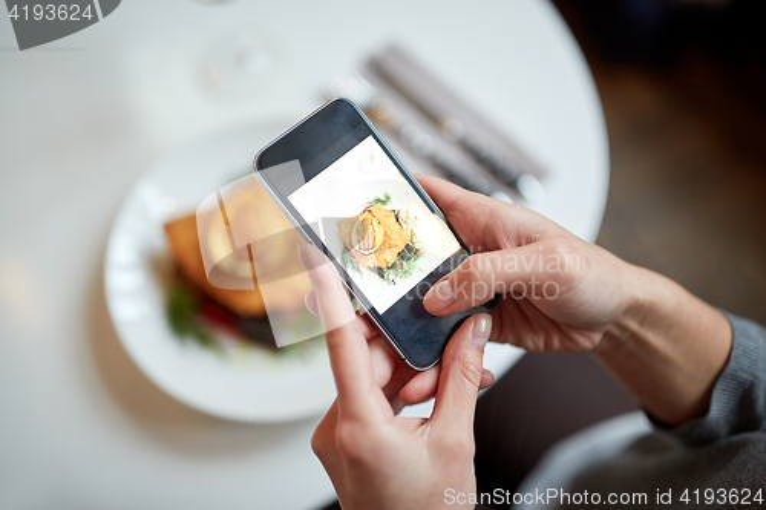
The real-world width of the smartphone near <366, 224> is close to 2 in.
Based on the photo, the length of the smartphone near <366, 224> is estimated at 5 in.
